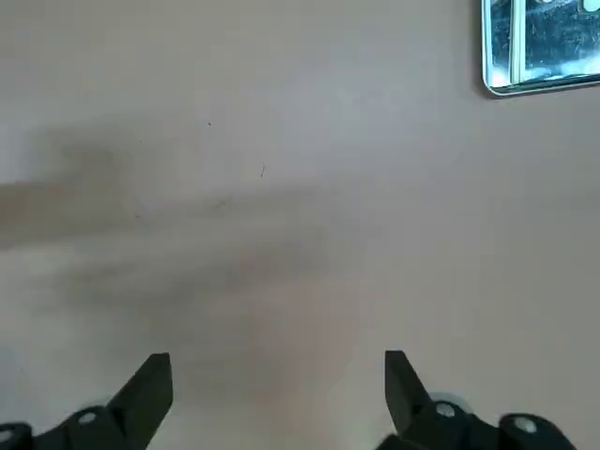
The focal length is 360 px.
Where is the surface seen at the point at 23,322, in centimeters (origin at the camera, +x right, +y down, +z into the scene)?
(-44.3, 15.3, 57.6)

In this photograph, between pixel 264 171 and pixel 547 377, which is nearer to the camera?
pixel 264 171

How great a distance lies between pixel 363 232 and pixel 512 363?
0.32 m

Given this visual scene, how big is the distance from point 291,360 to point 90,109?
478mm

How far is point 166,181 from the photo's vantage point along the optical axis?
0.53 m

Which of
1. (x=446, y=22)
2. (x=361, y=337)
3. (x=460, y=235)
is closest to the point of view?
(x=446, y=22)

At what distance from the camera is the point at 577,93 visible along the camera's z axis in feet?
1.61

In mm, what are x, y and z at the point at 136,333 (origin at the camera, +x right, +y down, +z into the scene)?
(-263, 170, 576)

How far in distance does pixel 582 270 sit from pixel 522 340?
0.453 ft

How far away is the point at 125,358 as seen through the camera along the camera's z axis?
0.59m

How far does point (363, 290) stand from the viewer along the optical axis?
0.55 m

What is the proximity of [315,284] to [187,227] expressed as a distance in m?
0.21

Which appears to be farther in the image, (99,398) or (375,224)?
(99,398)

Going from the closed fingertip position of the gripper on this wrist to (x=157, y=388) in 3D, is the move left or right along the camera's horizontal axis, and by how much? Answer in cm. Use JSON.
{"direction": "left", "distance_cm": 4.3}

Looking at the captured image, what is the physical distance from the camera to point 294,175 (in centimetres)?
52.1

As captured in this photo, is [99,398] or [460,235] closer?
[460,235]

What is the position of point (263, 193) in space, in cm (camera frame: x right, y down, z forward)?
(-5.4, -4.8, 52.7)

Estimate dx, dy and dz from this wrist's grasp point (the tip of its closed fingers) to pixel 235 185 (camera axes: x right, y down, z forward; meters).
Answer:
(-0.086, -0.115, 0.370)

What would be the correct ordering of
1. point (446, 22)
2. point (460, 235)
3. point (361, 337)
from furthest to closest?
point (361, 337), point (460, 235), point (446, 22)

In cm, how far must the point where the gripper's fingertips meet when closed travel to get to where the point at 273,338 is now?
43.6

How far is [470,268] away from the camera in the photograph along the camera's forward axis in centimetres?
54.3

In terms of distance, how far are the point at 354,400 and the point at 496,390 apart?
22.9 cm

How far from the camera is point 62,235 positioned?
54.6 centimetres

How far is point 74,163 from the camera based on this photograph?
524 millimetres

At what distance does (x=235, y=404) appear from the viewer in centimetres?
59.8

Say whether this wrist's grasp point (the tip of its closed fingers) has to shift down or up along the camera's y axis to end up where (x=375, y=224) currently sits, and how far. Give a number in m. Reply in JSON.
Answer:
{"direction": "up", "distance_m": 0.058}

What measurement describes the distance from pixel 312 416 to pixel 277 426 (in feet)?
0.20
